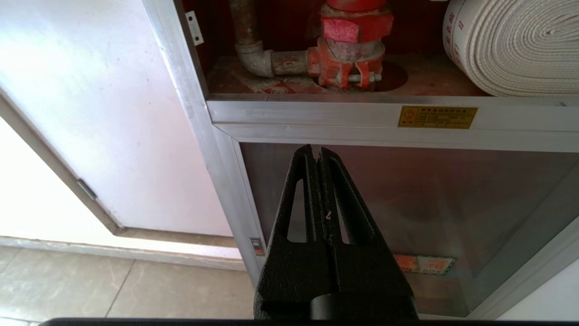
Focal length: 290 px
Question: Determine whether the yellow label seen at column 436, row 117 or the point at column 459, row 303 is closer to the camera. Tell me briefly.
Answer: The yellow label seen at column 436, row 117 is closest.

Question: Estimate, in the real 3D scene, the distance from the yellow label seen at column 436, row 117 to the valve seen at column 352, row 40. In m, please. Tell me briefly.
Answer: It comes to 0.141m.

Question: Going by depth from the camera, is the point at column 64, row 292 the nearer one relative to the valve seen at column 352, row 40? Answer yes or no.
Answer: no

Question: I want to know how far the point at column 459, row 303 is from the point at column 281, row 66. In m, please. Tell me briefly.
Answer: 0.787m

